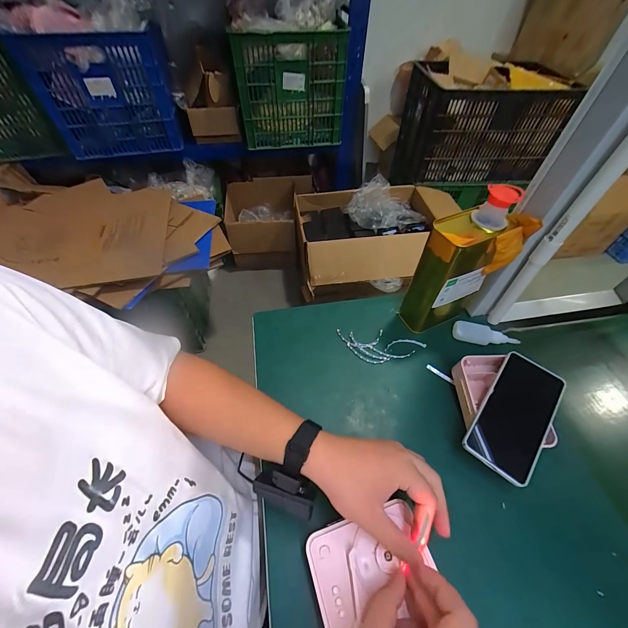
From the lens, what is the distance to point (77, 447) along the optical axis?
0.223 m

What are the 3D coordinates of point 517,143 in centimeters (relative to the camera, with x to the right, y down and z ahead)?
(90.5, -76.0, 129.3)

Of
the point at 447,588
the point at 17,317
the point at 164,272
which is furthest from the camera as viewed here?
the point at 164,272

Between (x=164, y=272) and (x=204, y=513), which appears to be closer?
(x=204, y=513)

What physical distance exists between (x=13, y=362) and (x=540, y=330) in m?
0.788

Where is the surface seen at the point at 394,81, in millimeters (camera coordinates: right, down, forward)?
(450, -1294, 1616)

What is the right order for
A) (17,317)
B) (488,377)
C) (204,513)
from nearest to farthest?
1. (17,317)
2. (204,513)
3. (488,377)

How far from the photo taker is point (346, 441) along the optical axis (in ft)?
1.097

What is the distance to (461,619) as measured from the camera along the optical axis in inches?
8.92

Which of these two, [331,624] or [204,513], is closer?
[331,624]

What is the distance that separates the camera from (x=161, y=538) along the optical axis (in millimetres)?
282

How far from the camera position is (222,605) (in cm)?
32.5

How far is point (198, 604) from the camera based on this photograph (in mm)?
300

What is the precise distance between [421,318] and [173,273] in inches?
31.67

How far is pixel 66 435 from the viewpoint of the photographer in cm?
21.9

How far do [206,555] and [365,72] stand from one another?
77.39 inches

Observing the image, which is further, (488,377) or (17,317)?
(488,377)

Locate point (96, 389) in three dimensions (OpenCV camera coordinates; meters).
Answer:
(-0.192, 0.066, 0.256)

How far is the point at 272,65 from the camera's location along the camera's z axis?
106.0 cm

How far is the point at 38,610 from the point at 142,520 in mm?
87

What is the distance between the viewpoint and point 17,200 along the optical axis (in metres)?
1.135

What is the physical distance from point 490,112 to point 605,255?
3.866 feet

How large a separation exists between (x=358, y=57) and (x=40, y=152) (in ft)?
4.379
